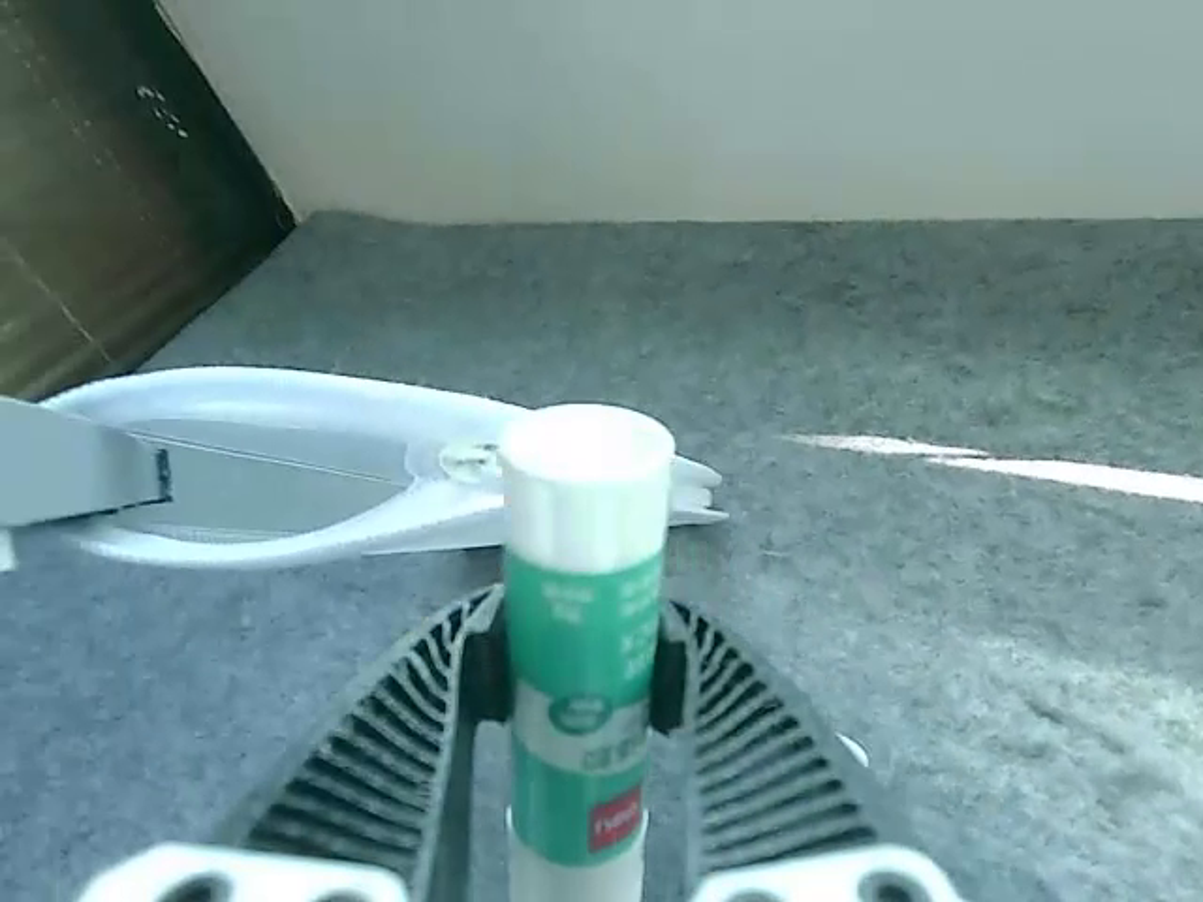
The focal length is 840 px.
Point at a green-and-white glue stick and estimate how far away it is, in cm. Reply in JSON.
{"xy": [587, 468], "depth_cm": 10.4}
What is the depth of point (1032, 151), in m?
0.387
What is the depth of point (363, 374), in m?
0.503
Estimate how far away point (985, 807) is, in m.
0.235
